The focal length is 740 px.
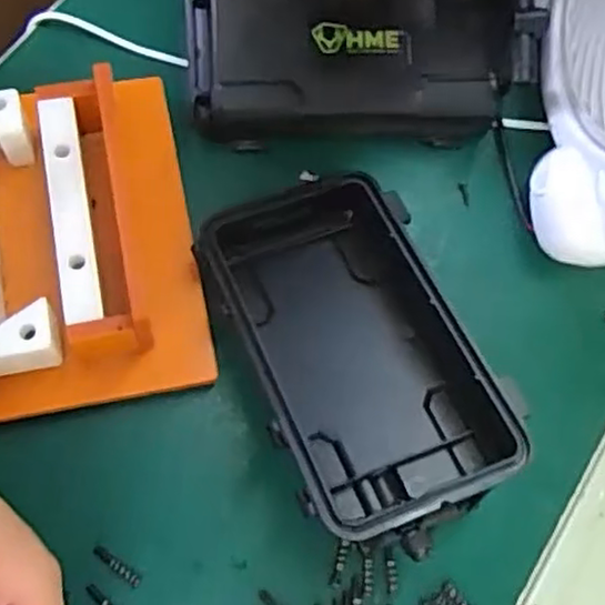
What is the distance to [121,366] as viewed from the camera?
36.1 cm

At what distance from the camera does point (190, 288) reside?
0.380 meters

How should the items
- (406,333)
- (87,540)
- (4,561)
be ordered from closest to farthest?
1. (4,561)
2. (87,540)
3. (406,333)

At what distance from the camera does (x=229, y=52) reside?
15.48 inches

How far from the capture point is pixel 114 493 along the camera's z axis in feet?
1.166

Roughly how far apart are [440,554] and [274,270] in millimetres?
162

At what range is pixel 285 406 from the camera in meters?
0.333

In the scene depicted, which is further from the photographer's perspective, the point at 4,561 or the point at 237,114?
the point at 237,114

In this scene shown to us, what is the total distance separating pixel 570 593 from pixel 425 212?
20.7cm

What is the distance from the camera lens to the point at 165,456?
36.5 cm

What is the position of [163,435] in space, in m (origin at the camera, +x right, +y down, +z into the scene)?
(-0.070, 0.067, 0.368)

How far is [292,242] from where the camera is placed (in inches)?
16.02

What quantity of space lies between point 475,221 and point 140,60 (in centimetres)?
21.8

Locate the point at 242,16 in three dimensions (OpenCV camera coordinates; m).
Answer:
(-0.032, -0.153, 0.392)

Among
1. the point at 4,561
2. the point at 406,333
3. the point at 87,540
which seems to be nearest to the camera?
the point at 4,561

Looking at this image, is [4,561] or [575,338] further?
[575,338]

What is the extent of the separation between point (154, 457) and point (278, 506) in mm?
65

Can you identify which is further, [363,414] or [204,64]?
[204,64]

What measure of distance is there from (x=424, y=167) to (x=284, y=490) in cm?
20.0

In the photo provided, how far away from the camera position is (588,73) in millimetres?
400

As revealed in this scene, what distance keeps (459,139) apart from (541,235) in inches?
2.97

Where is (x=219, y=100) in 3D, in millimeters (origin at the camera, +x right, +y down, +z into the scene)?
(-45, -108, 393)

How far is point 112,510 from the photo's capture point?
1.157 feet
